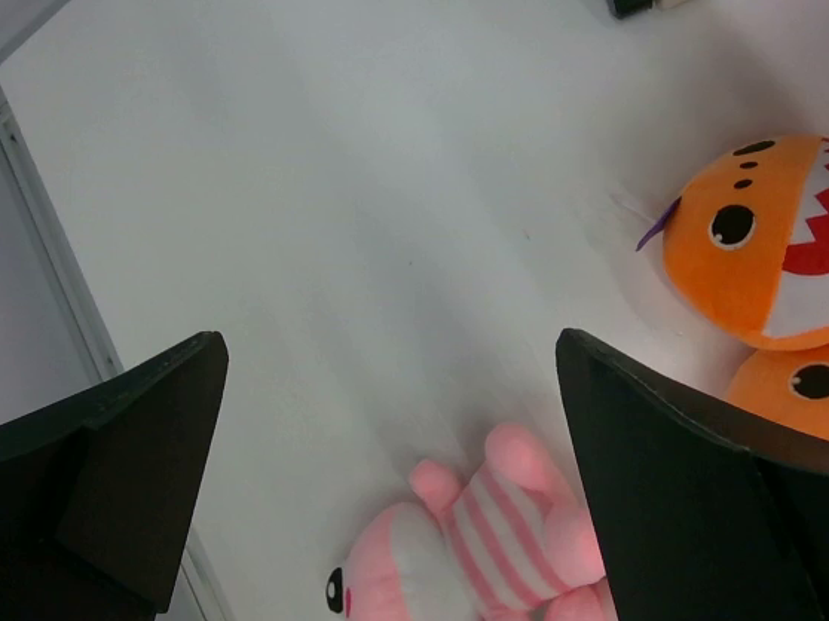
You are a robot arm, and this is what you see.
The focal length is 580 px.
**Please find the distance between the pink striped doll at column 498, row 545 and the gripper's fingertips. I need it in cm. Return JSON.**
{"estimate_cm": 24.0}

